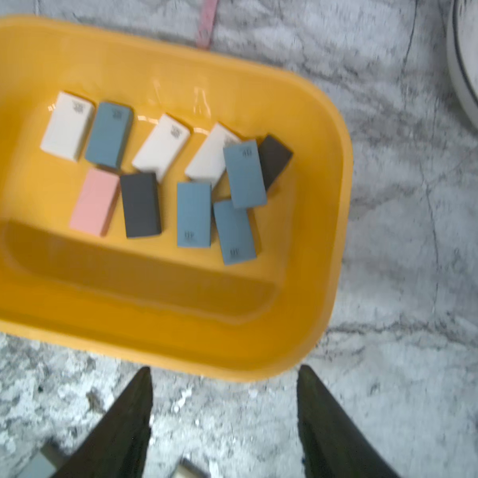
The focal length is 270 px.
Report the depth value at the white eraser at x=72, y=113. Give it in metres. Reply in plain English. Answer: 0.205 m or so.
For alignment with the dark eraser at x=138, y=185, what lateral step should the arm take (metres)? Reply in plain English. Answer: 0.066 m to the left to line up with the dark eraser at x=138, y=185.
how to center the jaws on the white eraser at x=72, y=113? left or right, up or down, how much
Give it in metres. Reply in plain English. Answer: Needs 0.120 m to the left and 0.072 m up to point at the white eraser at x=72, y=113.
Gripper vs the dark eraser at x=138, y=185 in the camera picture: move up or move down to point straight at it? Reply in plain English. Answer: Up.
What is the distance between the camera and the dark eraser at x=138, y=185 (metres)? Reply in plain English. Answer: It's roughly 0.195 m from the lens.
